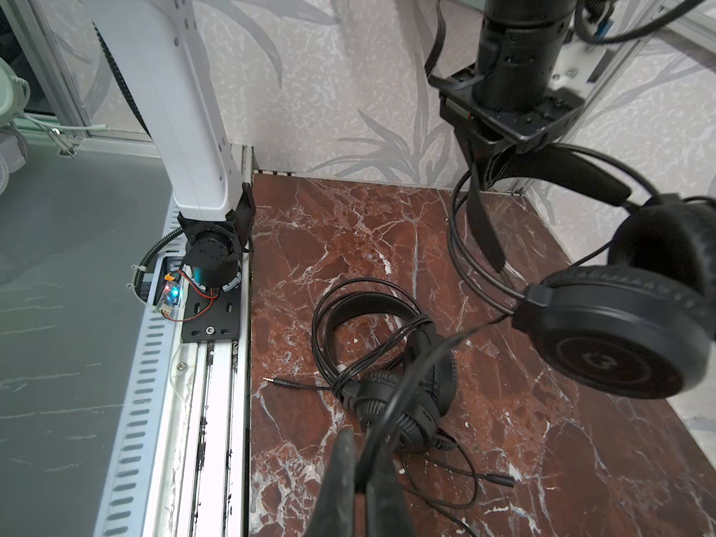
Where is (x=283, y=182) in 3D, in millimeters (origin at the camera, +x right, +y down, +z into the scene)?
(-152, -163, 615)

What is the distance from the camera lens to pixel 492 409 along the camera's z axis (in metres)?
0.449

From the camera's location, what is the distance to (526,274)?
64.3 cm

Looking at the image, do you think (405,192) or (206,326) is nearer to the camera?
(206,326)

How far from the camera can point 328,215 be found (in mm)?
594

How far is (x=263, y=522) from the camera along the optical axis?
31.3cm

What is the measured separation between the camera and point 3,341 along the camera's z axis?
0.341 m

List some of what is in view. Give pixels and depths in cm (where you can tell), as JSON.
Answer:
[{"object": "thin black cable", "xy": [412, 372]}, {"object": "hanging headset", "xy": [615, 343], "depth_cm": 19.4}, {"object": "marble tabletop", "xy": [542, 442], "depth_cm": 43.9}]

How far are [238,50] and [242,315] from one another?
42.7cm

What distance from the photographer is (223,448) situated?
340mm

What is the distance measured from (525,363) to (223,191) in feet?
1.704

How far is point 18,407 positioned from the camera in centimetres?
31.2

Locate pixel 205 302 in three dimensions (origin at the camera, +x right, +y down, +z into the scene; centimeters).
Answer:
(-21.4, 4.4, 42.0)

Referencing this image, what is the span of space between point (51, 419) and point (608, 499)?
69.3cm

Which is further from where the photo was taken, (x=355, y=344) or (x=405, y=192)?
(x=405, y=192)

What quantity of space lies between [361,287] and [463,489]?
29.5 centimetres

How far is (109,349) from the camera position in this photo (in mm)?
365

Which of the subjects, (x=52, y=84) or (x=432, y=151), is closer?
(x=52, y=84)
